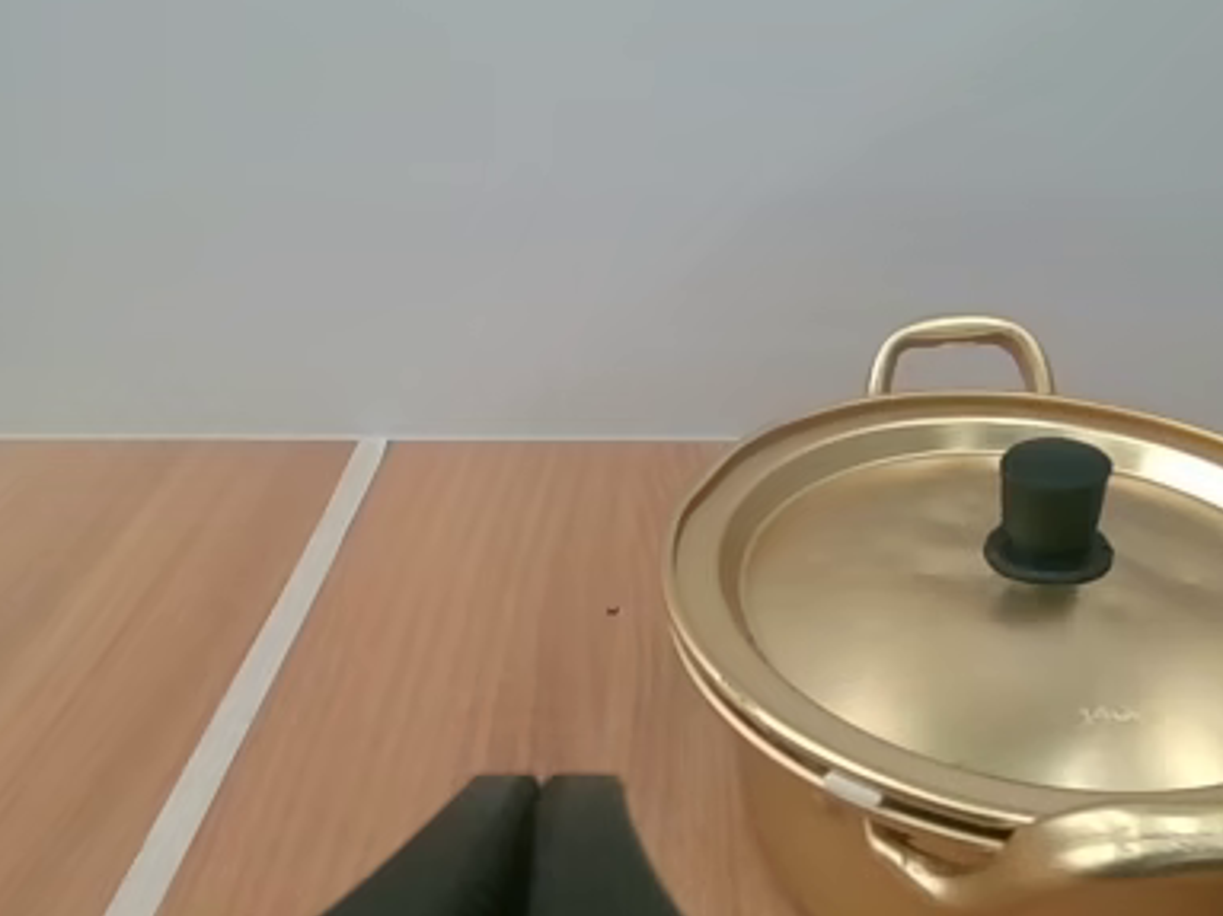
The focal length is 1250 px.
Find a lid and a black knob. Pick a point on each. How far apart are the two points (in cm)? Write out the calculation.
Lid: pixel (997, 608), depth ≈ 26.3 cm
Black knob: pixel (1048, 537), depth ≈ 26.6 cm
Offset in the image plane ≈ 1.9 cm
Depth offset = 26.6 - 26.3 = 0.3 cm
Straight-line distance = √(offset in the image plane² + depth offset²) = √(1.9² + 0.3²) = 1.9 cm
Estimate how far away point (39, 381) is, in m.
0.50
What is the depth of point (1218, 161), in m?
0.43
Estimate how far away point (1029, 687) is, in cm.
24.4
